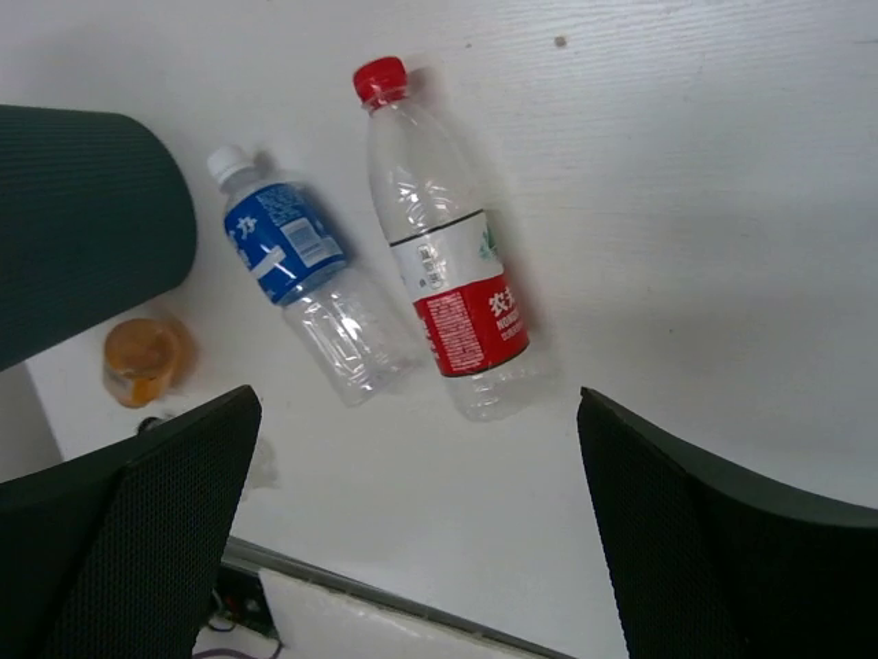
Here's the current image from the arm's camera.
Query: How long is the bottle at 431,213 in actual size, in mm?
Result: 237
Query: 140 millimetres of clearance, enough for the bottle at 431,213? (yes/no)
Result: yes
